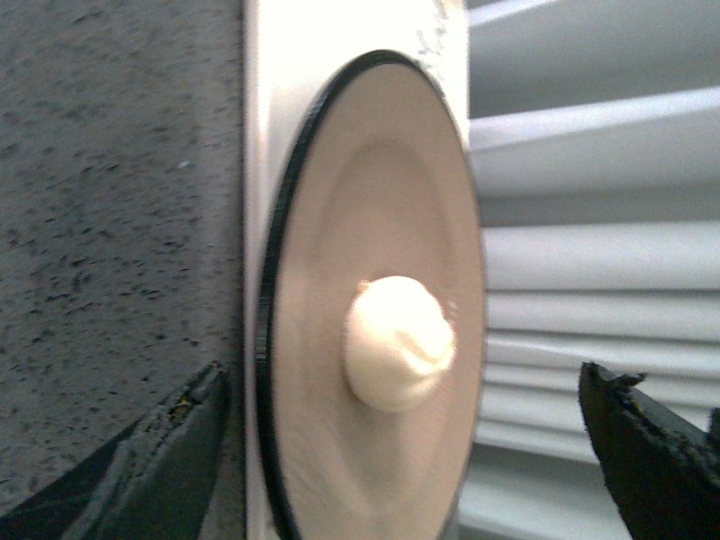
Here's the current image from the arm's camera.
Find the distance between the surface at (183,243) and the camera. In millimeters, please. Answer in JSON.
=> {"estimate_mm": 148}
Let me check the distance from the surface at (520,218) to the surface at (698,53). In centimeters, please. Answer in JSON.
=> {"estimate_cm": 19.7}
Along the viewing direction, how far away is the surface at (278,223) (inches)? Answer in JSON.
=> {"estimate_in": 4.3}
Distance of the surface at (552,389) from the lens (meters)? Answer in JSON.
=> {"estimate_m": 0.402}
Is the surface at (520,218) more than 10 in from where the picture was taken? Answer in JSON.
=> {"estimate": true}
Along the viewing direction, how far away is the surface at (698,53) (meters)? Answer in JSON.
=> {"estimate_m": 0.381}
